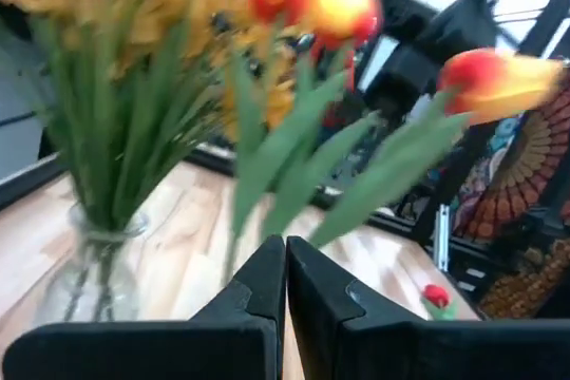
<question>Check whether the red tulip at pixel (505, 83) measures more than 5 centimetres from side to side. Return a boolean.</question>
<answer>false</answer>
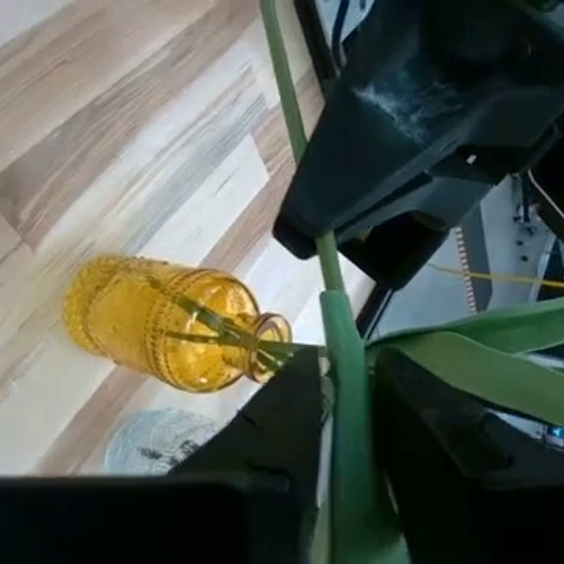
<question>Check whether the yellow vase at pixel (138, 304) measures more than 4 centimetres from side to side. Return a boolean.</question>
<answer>true</answer>
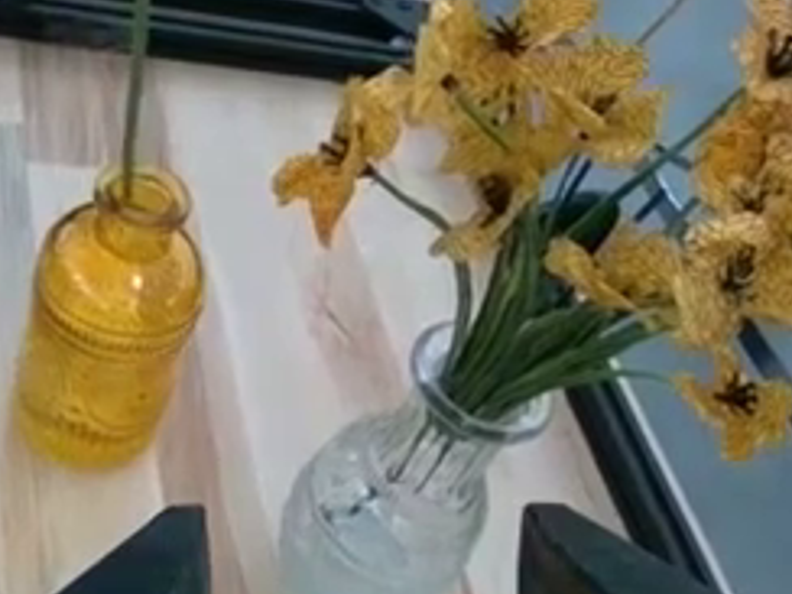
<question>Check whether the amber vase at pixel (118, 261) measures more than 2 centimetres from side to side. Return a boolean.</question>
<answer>true</answer>
